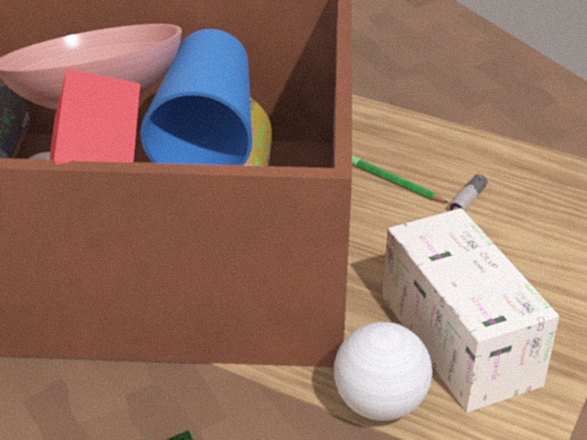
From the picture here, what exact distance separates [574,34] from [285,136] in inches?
87.45

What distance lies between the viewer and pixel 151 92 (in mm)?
969

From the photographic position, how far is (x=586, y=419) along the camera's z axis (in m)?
0.735

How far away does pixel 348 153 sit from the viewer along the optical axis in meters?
0.687

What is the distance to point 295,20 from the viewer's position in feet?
3.011

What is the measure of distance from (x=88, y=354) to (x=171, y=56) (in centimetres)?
23.6

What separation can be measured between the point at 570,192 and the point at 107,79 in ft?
1.444

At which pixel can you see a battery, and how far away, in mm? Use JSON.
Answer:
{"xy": [469, 192], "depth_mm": 915}

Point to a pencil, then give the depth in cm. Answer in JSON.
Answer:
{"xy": [397, 180], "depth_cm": 94.3}

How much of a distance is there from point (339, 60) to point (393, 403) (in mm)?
258

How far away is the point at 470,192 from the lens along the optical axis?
3.006ft

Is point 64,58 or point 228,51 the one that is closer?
point 228,51

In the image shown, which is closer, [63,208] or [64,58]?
[63,208]

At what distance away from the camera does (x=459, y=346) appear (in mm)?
721

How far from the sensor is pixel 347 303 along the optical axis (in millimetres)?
823

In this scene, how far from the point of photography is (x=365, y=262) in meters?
0.863

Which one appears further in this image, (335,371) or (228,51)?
(228,51)

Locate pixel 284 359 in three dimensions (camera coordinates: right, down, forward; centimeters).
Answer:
(-0.6, 10.2, 76.7)

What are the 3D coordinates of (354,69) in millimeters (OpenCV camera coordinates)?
(64, -159, 1114)
